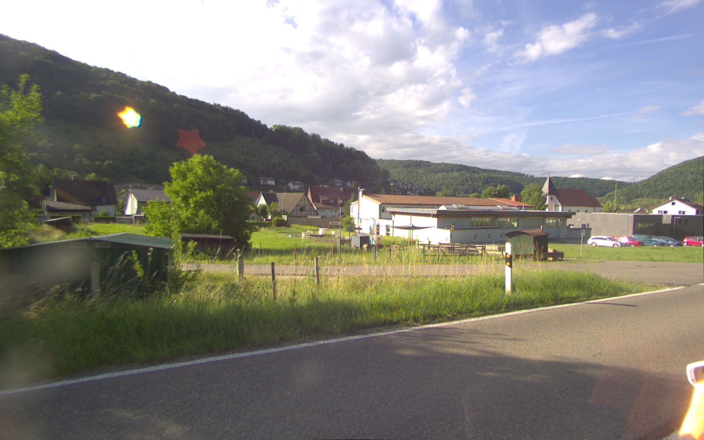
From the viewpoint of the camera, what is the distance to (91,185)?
76398 mm

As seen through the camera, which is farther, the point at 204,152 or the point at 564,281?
the point at 204,152

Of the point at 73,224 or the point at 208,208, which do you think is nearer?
the point at 208,208

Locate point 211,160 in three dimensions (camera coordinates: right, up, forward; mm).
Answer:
(-13441, 5588, 33798)

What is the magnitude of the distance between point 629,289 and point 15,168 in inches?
481

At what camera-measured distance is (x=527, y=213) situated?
209 feet

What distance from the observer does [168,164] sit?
3272 cm

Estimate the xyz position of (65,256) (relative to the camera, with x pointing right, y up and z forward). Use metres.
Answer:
(-4.99, -0.56, 6.24)

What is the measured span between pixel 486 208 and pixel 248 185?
39.0m

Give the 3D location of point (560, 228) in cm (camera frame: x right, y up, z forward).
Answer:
(3796, -110, 6665)

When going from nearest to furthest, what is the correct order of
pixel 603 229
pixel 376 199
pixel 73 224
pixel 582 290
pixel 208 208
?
1. pixel 582 290
2. pixel 208 208
3. pixel 73 224
4. pixel 376 199
5. pixel 603 229

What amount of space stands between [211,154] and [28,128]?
95.7ft

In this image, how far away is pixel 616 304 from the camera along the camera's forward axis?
6.74 m

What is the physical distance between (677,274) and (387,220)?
55613mm

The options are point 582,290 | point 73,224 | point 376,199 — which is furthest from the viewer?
point 376,199

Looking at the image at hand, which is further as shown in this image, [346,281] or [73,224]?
[73,224]

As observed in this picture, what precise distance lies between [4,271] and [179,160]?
30056mm

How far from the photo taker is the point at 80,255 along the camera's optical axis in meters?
6.34

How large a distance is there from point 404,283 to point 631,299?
4.52 metres

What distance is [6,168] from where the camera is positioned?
5.87m

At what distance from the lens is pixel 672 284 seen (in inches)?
363

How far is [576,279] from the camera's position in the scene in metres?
8.33

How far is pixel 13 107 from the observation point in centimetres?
612
